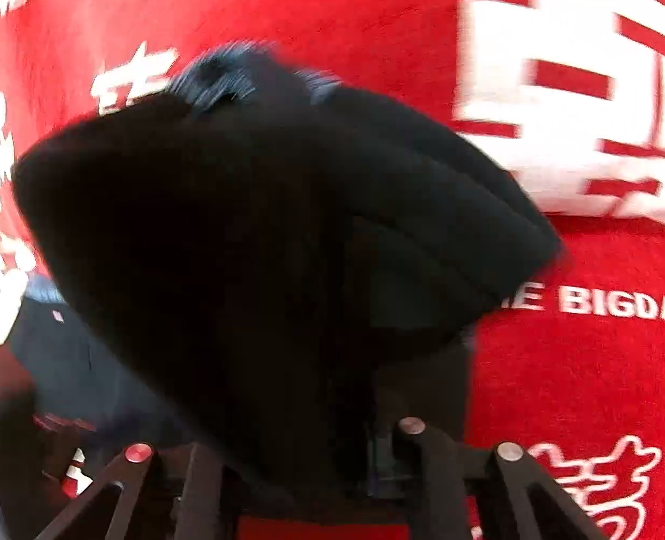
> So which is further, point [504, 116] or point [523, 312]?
point [523, 312]
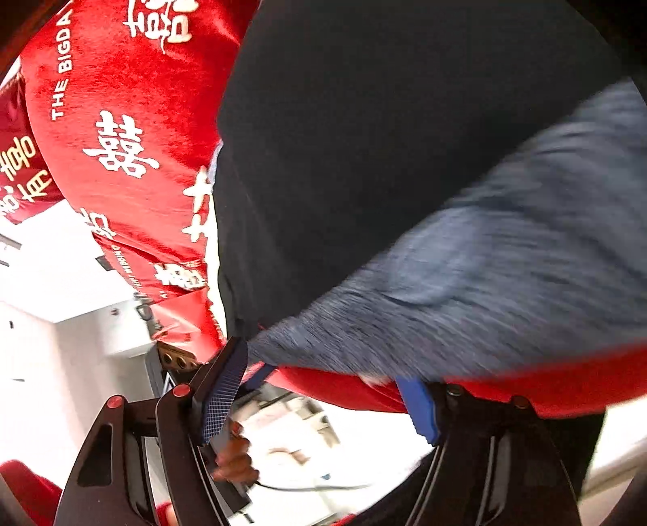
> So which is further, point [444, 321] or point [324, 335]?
point [324, 335]
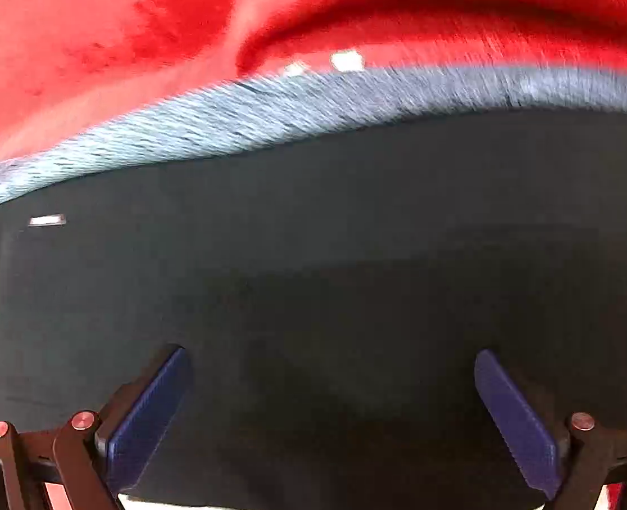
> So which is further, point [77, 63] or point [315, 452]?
point [77, 63]
